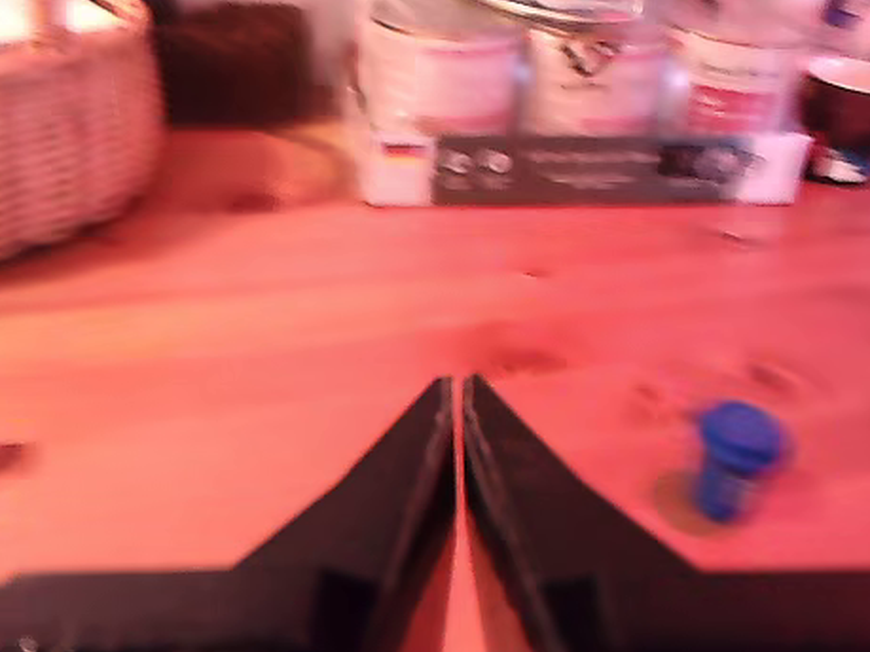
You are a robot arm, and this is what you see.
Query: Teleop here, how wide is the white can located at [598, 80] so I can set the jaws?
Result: 8.7 centimetres.
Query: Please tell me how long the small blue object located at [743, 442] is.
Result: 4.6 centimetres.
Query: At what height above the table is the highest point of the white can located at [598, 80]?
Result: 11.7 centimetres.
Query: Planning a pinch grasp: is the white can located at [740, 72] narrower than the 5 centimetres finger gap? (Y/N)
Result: N.
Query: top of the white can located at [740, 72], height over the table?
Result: 11.8 centimetres.
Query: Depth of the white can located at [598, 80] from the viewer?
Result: 55.1 centimetres.
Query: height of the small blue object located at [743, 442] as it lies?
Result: 4.3 centimetres.
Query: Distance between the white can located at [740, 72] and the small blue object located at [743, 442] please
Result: 30.8 centimetres.
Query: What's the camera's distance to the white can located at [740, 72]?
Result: 56.5 centimetres.
